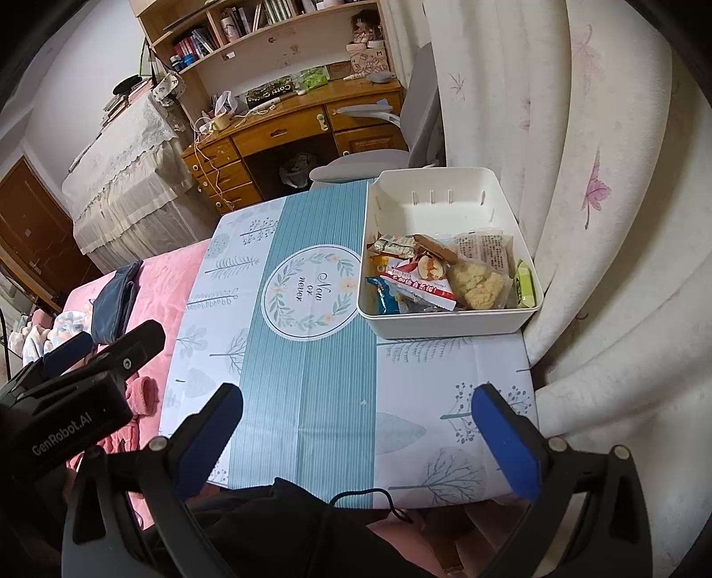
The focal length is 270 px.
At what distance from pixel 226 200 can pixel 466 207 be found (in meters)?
1.378

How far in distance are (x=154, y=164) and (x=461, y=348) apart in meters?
1.659

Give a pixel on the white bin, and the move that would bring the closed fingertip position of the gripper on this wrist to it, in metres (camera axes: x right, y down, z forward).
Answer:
(450, 327), offset (0.119, -0.009, 0.210)

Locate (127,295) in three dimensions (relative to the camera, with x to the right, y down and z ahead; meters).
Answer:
(-0.929, -0.046, 0.813)

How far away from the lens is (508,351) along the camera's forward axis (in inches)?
13.68

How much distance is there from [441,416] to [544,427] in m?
0.148

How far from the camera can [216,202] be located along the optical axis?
53.80 inches

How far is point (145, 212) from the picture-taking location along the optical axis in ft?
4.077

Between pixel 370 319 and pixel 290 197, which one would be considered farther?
pixel 290 197

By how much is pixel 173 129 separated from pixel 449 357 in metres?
1.711

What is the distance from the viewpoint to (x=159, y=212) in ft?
4.144

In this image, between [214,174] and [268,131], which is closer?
[268,131]

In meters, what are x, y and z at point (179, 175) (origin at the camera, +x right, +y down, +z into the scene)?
(-1.031, -0.760, 1.192)

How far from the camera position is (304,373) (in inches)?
15.74

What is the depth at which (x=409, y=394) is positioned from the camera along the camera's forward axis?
0.352m

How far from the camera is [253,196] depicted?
1.369 meters

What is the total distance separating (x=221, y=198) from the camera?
1.356 meters

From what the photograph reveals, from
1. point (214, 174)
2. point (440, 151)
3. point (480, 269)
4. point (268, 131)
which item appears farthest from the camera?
point (214, 174)
